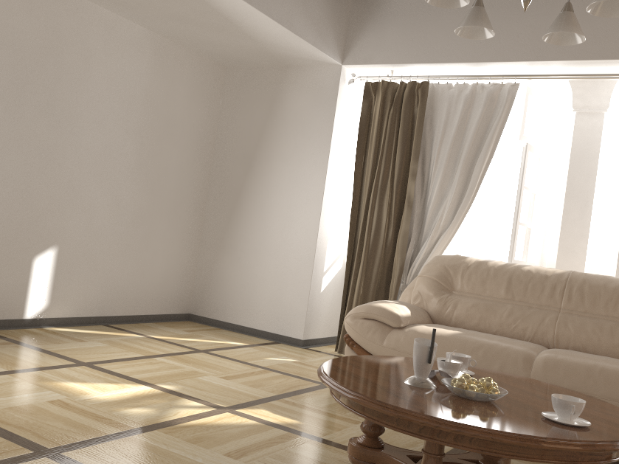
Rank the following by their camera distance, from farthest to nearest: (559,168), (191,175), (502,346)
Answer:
(191,175), (559,168), (502,346)

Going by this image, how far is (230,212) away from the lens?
5.73m

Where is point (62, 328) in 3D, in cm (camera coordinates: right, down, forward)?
(-173, 68, 460)

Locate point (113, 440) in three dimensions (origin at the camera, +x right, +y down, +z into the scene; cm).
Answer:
(-74, 79, 248)

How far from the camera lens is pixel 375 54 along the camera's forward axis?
16.9 feet

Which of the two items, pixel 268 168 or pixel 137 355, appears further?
pixel 268 168

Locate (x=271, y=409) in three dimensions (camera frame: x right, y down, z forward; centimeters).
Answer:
(-19, 88, 325)

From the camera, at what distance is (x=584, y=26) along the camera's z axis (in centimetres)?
435

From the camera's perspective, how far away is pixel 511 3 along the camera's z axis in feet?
15.2

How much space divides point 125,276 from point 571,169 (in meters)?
3.50

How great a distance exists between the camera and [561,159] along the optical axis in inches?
206

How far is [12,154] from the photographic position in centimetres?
421

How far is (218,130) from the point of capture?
19.3ft

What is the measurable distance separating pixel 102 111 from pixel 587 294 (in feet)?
11.5

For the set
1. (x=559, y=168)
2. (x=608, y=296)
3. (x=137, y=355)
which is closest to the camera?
(x=608, y=296)

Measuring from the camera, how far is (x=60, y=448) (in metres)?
2.33

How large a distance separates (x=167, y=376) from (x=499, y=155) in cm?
343

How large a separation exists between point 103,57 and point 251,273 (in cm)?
207

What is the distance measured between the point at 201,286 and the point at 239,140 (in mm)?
1336

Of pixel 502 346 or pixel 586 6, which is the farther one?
pixel 586 6

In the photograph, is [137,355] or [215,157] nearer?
[137,355]

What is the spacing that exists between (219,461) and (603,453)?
1.31m

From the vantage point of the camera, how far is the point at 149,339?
4.65 meters
